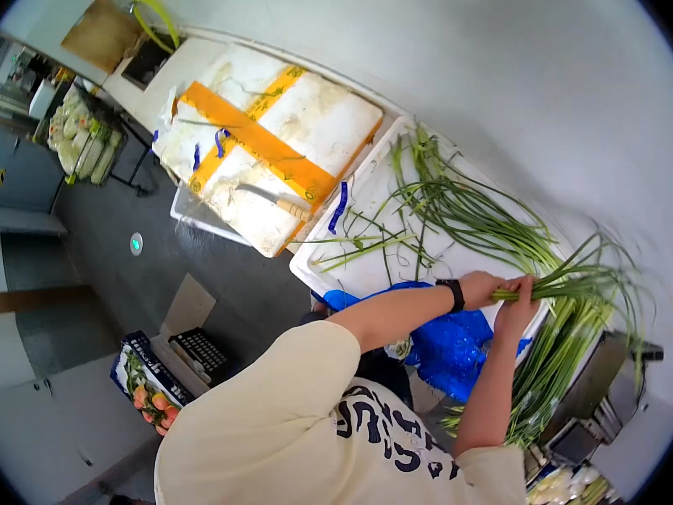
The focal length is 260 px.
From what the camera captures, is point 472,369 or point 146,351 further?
point 146,351

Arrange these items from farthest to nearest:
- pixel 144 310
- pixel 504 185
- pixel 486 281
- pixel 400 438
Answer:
1. pixel 144 310
2. pixel 504 185
3. pixel 486 281
4. pixel 400 438

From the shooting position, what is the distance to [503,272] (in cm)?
51.9

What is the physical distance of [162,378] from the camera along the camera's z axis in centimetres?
90.1

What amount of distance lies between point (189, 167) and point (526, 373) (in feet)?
3.582

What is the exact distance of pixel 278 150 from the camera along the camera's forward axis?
0.574m

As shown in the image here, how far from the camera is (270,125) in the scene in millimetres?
576

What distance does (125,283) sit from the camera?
5.383ft

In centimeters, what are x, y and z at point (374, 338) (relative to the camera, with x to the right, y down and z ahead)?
(5.5, 12.6, 36.2)

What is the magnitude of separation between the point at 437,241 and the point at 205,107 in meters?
0.738

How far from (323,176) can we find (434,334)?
0.446 metres

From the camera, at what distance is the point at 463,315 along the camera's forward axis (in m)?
0.546

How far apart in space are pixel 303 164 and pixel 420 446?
0.575 metres

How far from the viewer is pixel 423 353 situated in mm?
536

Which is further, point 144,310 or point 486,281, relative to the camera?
point 144,310

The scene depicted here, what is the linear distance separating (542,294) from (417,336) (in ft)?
0.963

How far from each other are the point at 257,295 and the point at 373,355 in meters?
0.974

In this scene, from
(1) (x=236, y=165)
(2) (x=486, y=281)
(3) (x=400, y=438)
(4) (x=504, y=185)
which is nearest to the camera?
(3) (x=400, y=438)

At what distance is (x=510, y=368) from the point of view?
1.117 ft

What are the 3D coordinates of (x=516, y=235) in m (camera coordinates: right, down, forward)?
(0.430, -0.038, 0.509)

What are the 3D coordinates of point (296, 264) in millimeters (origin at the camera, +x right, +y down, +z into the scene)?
(-89, 27, 579)

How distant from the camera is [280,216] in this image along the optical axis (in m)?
0.572

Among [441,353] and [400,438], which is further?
[441,353]
